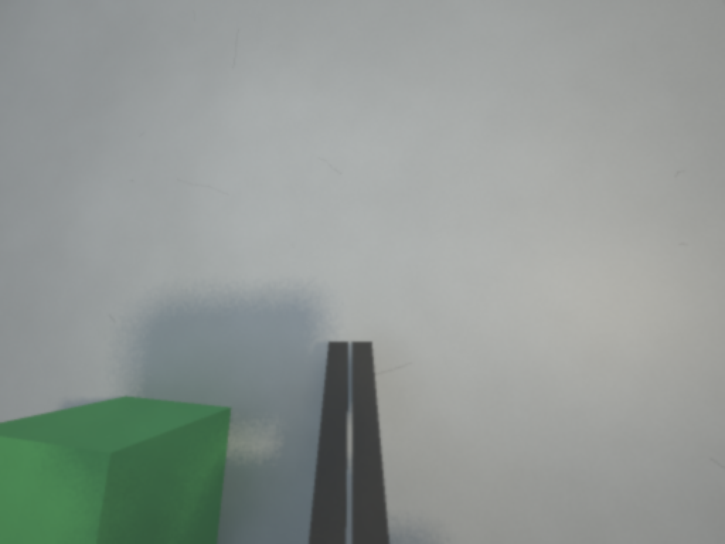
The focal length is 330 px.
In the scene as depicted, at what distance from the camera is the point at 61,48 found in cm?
13.6

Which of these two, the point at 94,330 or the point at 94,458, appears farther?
the point at 94,330

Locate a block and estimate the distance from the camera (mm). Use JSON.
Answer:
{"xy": [113, 473], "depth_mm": 59}

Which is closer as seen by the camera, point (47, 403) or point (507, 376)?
point (507, 376)

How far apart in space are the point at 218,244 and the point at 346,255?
4.2 cm

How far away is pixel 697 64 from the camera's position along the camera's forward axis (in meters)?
0.084

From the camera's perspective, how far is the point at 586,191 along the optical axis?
0.277ft

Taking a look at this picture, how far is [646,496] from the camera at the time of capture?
71 mm

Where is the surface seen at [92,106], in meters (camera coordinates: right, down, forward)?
(-0.104, -0.064, 0.127)

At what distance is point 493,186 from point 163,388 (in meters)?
0.113

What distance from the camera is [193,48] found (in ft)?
0.398

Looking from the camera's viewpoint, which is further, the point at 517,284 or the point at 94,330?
the point at 94,330

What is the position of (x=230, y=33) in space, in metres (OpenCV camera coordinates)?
(-0.048, -0.086, 0.119)

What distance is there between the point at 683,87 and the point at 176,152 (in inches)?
5.92

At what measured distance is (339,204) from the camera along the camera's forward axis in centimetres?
9.8

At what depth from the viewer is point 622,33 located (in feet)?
0.294

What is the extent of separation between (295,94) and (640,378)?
124 mm

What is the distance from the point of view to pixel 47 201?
12.3cm
